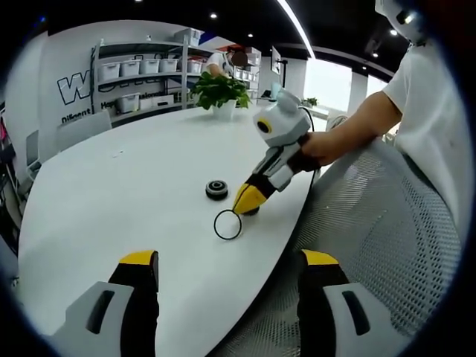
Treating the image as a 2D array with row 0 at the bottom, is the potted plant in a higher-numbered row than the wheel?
yes
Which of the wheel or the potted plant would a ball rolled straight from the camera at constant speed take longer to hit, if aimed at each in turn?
the potted plant
